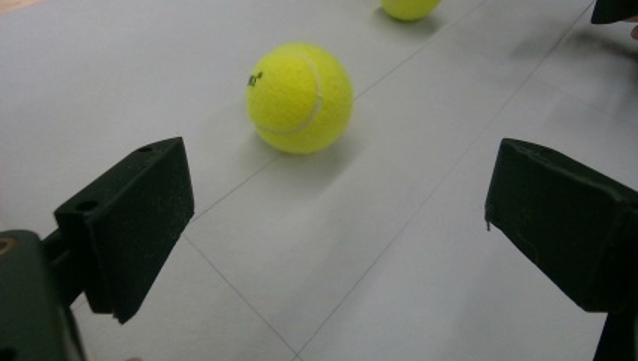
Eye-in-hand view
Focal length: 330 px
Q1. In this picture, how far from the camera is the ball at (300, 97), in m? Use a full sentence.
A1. The range from the camera to the ball at (300, 97) is 0.175m.

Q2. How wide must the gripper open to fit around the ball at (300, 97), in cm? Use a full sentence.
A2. The real-world width of the ball at (300, 97) is close to 6.2cm.

